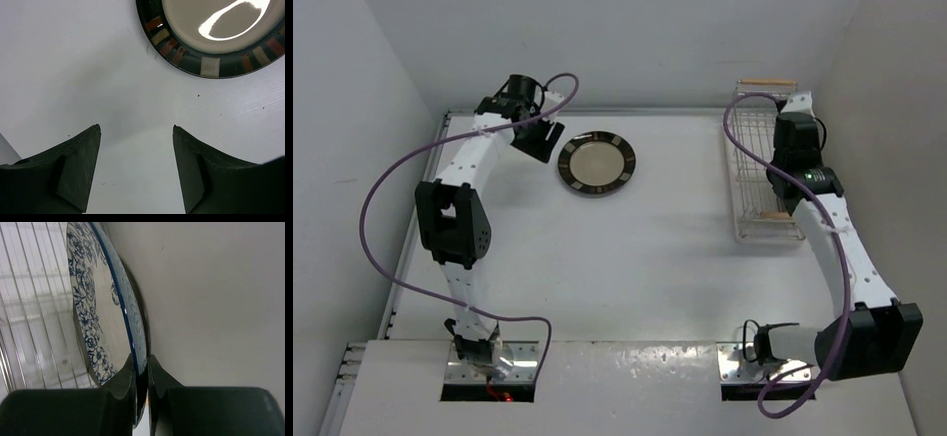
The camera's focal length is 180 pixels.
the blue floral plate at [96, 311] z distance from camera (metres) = 0.231
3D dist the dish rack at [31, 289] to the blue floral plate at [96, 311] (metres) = 0.208
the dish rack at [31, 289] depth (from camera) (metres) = 0.347
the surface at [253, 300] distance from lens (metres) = 0.270
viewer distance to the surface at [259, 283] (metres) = 0.258
